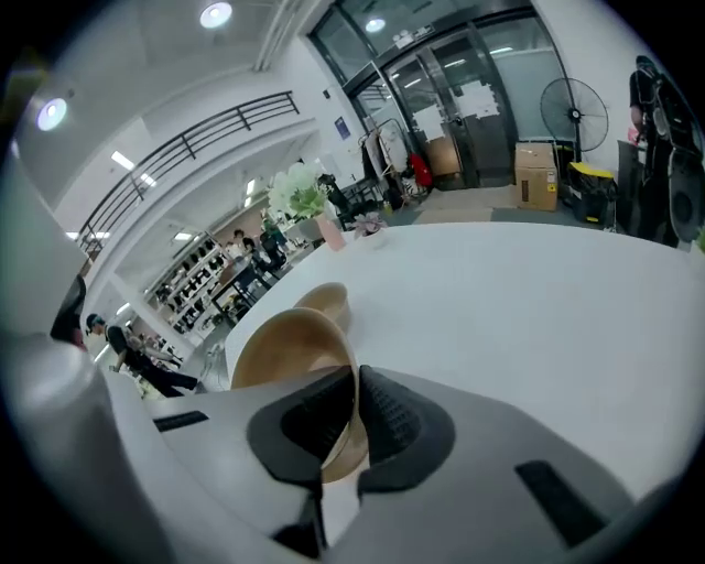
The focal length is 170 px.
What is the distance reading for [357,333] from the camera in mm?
264

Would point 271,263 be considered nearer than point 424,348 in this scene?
No

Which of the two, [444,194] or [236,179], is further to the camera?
[236,179]

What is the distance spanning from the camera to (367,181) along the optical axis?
339.7cm

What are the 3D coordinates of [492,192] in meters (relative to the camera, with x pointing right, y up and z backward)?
(2.165, 1.521, -2.041)

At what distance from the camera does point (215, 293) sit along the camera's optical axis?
1.50 m

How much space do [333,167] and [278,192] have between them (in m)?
4.57

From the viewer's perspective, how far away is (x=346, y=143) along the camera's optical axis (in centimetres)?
314.8

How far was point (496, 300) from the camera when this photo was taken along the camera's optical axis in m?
0.19

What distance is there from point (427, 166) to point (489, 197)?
4.681 feet

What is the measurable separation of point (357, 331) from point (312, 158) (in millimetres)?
5646

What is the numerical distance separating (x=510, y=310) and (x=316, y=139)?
17.461 feet

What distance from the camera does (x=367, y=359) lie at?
0.22 metres

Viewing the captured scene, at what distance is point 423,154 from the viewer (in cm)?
261.4

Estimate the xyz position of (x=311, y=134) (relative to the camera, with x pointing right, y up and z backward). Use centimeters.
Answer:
(-126.1, 407.9, -349.0)

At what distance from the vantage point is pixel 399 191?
9.820 ft

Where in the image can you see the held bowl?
[289, 344]

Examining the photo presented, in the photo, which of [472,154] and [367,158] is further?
[367,158]
